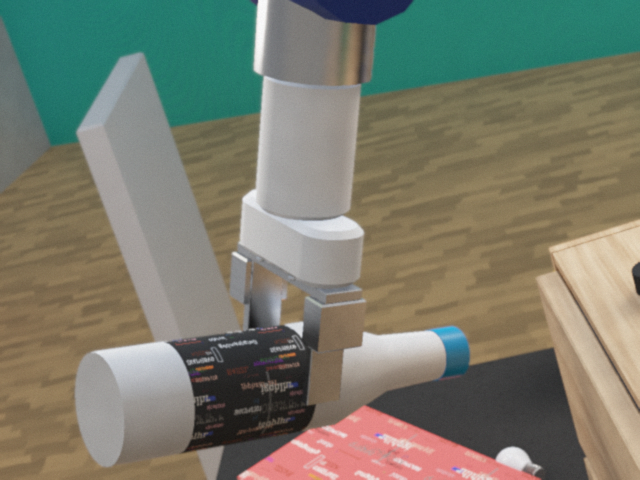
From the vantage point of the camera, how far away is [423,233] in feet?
12.645

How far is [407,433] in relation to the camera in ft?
4.289

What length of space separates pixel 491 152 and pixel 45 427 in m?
1.392

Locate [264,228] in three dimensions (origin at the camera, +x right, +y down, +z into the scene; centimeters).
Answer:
(-3.0, -0.6, 87.2)

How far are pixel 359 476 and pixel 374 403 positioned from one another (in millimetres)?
187

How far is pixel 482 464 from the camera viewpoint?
123.5 centimetres

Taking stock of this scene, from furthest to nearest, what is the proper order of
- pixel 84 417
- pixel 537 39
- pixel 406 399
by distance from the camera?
pixel 537 39
pixel 406 399
pixel 84 417

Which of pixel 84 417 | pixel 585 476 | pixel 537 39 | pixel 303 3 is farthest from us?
pixel 537 39

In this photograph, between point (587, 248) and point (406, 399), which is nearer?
point (587, 248)

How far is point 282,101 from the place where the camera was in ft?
2.733

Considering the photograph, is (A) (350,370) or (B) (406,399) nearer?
(A) (350,370)

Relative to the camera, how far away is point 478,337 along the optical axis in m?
3.311

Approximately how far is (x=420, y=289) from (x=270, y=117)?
2.763 metres

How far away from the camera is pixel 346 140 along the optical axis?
84.4cm

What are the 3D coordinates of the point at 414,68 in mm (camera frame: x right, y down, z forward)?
(280, -507, 4787)

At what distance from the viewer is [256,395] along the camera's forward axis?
2.805 ft

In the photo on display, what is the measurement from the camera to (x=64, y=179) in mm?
4997

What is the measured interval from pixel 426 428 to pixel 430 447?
0.360 ft

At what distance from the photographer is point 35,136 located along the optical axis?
207.40 inches

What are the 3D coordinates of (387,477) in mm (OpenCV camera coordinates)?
(52, 184, 1257)

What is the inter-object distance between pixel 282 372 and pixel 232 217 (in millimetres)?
3448

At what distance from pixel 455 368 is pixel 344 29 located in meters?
0.233

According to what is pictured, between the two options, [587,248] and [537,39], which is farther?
[537,39]
